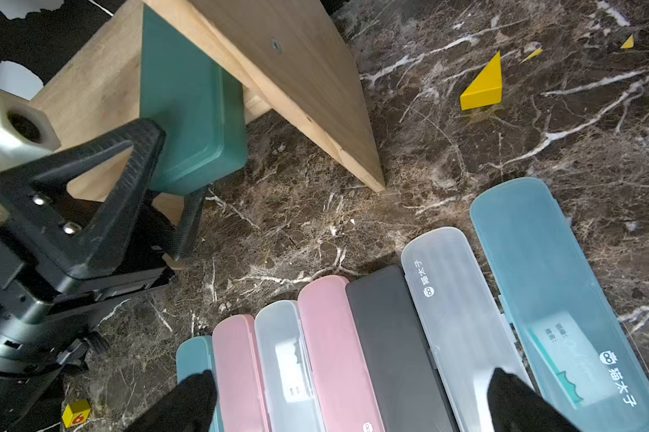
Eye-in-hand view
Can you say whether moving the gripper left would take it away from the case seen at (191, 115)? No.
Say the robot moves its gripper 0.21 metres forward in the direction it's pointing. Would the fingertips end up short of where they'd be level with the yellow wedge seen at (483, 87)? Yes.
Tell me the move, in the camera's own directions (left/right, up/down, forward/back), that brings the case seen at (191, 115) to where the yellow wedge seen at (483, 87) is. Give it in metres. Use signs: + is left and down and forward. [-0.239, -0.077, 0.140]
